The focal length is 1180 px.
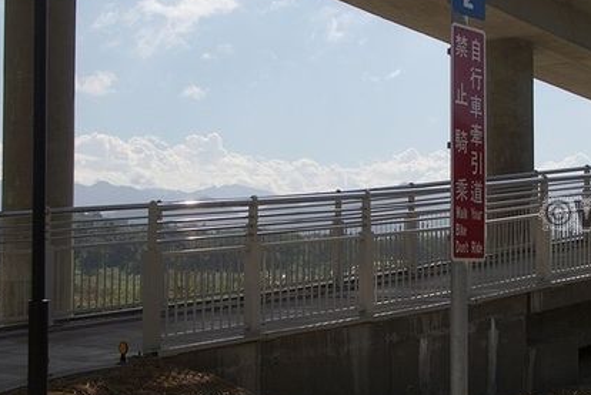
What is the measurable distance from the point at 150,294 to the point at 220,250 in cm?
93

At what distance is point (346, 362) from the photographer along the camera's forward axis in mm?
13984

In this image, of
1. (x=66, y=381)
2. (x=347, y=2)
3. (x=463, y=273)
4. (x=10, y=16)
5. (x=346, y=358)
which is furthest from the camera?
(x=347, y=2)

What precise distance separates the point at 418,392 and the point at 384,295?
1.31 meters

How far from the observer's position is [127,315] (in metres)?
16.8

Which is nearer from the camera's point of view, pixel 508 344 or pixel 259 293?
pixel 259 293

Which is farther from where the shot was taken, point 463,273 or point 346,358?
point 346,358

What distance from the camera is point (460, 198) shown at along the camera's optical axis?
24.9ft

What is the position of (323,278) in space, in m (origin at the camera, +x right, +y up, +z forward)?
(0.34, -0.97, 14.18)

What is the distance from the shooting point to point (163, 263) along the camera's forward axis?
1264 cm

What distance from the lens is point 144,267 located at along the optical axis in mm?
12656

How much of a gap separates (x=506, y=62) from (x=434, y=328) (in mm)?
14633

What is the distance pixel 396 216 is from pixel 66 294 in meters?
4.53

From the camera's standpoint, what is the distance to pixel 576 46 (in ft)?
93.0

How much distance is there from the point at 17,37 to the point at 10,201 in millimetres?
2602

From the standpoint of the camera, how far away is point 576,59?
96.3ft

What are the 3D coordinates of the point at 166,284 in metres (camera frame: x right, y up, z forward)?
(-1.34, -0.92, 12.63)

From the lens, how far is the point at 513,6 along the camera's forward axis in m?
26.8

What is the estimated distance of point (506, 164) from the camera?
2870cm

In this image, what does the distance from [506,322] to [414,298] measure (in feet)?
6.43

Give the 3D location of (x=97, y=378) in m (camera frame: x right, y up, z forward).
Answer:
(-1.88, -1.74, 11.55)

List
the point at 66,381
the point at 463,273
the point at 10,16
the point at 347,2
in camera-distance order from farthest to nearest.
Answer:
the point at 347,2 → the point at 10,16 → the point at 66,381 → the point at 463,273

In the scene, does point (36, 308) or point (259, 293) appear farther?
point (259, 293)
